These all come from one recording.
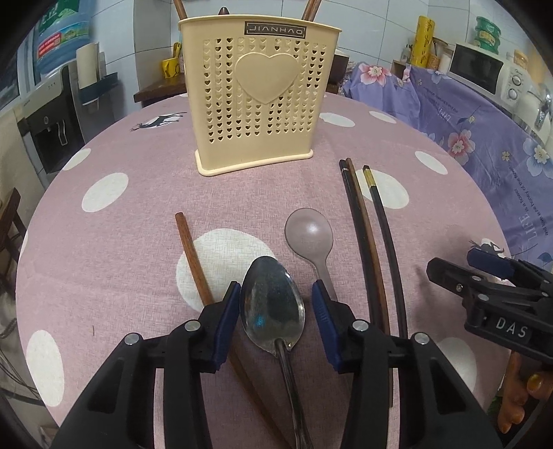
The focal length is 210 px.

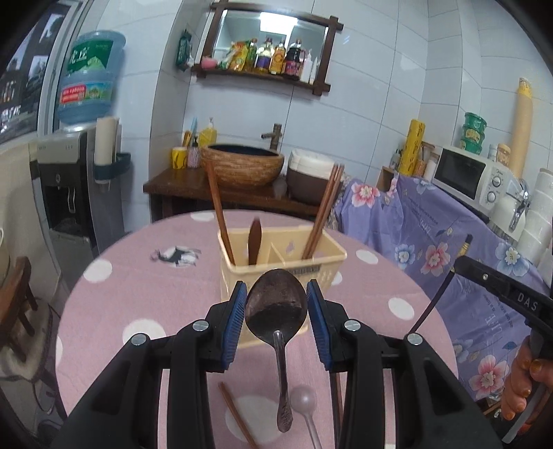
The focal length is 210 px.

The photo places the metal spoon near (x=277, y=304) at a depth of 3.9 inches.
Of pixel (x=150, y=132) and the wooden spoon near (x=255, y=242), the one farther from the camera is pixel (x=150, y=132).
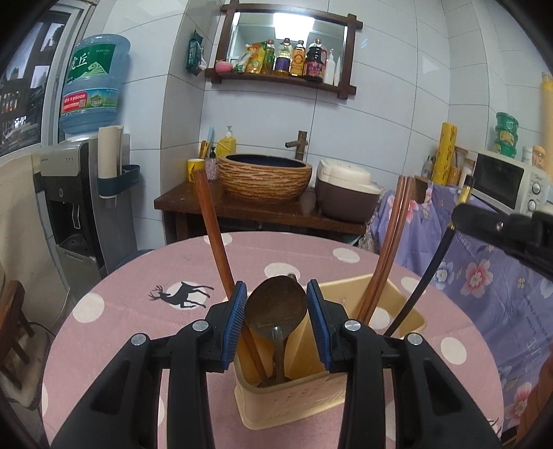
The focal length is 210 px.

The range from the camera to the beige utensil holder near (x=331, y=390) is 4.9 inches.
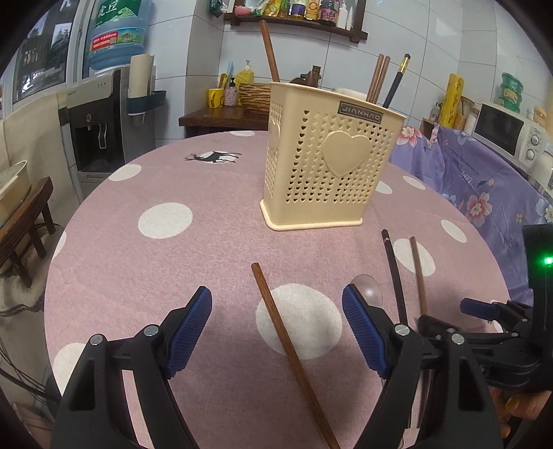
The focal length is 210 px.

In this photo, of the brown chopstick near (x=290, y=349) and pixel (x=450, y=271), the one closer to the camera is the brown chopstick near (x=290, y=349).
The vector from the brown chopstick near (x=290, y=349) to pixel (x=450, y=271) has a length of 10.0 inches.
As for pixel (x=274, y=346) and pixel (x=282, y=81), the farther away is pixel (x=282, y=81).
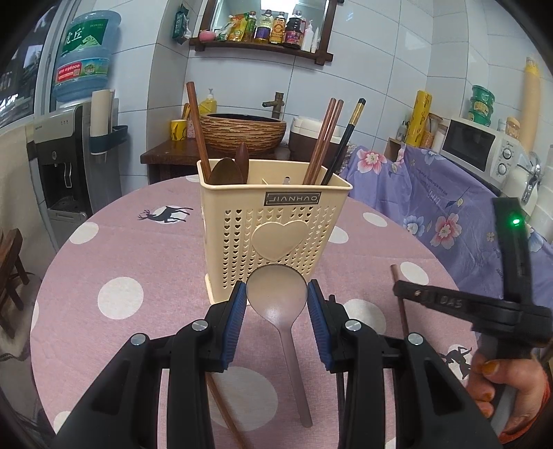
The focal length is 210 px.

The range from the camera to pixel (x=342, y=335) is 2.9 inches.
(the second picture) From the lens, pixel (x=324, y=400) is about 8.2 inches away.
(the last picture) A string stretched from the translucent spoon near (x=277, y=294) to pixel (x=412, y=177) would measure 43.9 inches.
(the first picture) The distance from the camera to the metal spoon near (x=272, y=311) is 4.1 inches.
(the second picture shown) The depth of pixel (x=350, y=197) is 34.1 inches.
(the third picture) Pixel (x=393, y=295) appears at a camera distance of 6.3 inches.
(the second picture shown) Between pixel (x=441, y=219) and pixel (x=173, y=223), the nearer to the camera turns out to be pixel (x=173, y=223).
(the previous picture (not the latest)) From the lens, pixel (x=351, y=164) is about 7.9 inches away.
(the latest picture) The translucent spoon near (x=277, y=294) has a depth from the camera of 4.6 inches.
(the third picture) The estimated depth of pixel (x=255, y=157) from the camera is 38.3 inches.
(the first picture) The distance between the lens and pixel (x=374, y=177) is 8.8 inches.
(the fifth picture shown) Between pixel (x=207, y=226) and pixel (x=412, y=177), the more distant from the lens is pixel (x=412, y=177).
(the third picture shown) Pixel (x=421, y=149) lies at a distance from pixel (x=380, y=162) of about 12.5 inches.
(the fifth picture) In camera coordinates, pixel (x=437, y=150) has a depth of 32.5 inches.
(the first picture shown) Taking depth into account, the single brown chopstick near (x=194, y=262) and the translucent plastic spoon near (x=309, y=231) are 3.2 inches apart.
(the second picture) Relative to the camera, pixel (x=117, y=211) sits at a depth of 30.7 inches.
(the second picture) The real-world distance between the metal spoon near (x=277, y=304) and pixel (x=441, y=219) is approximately 38.7 inches.
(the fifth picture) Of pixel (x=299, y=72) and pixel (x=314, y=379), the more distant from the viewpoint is pixel (x=299, y=72).
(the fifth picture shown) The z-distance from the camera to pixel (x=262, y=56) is 33.4 inches.
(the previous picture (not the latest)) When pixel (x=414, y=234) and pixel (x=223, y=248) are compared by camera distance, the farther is pixel (x=414, y=234).
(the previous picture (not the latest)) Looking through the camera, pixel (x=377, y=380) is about 4.7 inches away.
